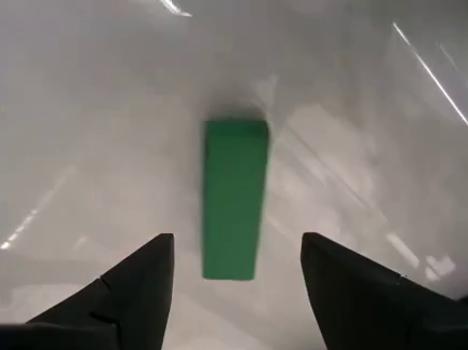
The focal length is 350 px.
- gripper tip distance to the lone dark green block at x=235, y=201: 38 mm.
